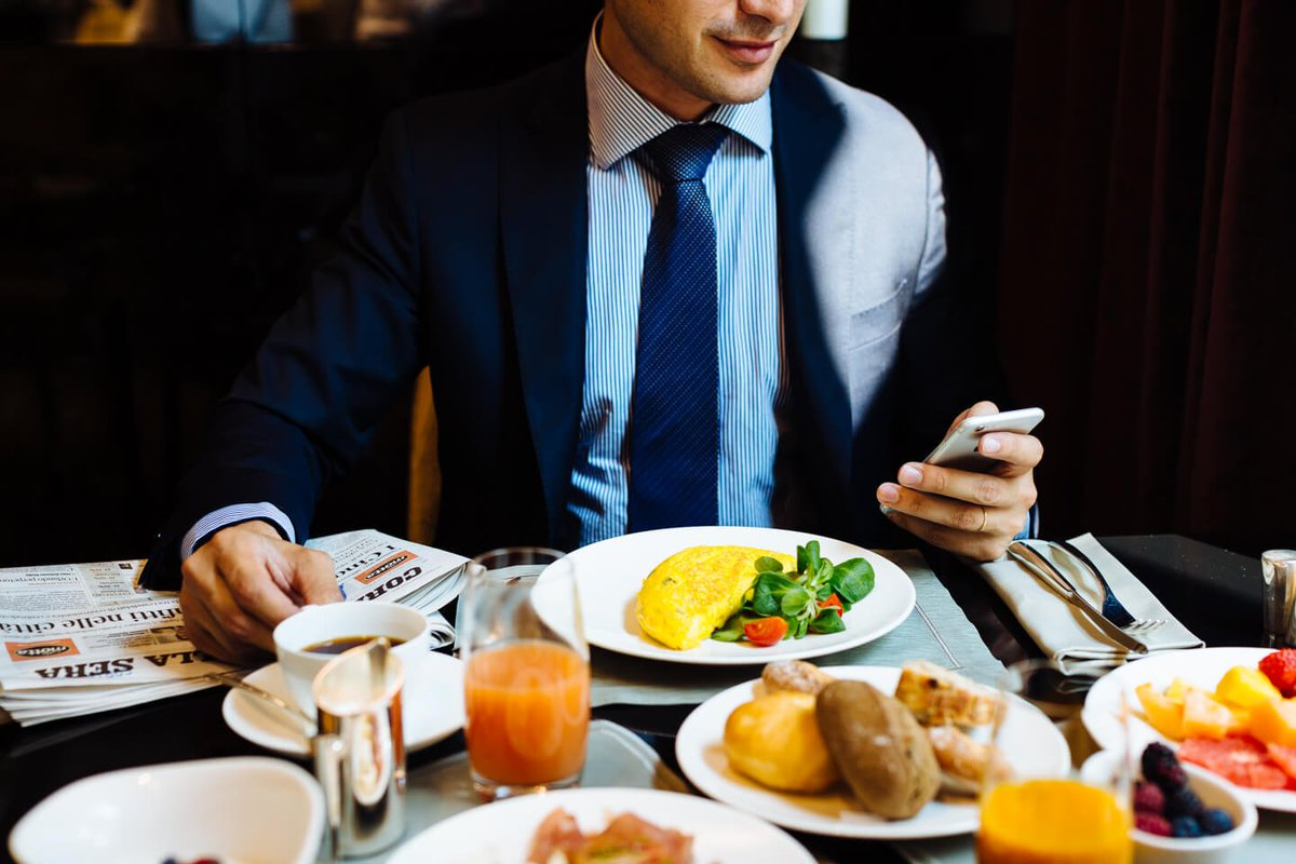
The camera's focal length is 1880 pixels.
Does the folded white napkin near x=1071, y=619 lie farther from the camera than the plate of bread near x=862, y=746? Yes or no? Yes.
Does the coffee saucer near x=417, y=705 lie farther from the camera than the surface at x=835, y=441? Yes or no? No.
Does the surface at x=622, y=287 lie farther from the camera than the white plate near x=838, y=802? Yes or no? Yes.
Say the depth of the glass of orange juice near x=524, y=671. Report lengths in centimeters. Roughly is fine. 115 cm.
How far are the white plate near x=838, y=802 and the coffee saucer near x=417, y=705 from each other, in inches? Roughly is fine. 12 in.
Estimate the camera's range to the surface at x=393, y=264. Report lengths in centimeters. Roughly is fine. 189 cm.
